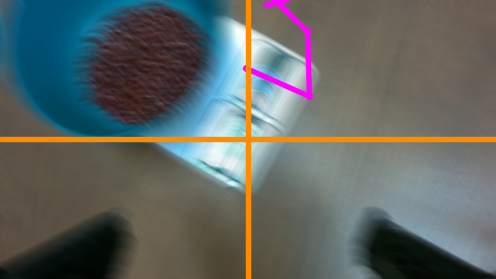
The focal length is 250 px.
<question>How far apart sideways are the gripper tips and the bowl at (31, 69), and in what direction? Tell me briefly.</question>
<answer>Probably 0.171 m to the left.</answer>
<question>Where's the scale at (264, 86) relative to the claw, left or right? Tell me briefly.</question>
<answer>From what I can see, right.</answer>
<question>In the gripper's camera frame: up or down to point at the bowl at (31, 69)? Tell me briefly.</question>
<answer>Direction: up.</answer>
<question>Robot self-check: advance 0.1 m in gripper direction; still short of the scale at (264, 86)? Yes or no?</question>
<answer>Yes.</answer>
